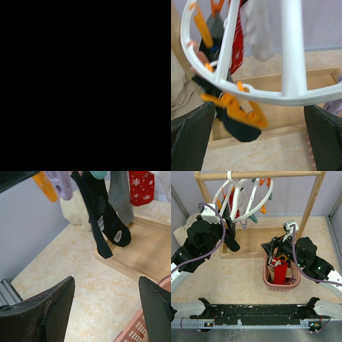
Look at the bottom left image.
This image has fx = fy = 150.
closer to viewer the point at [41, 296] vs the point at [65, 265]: the point at [41, 296]
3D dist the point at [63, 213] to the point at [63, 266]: 26.9 cm
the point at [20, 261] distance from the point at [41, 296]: 77.5 cm
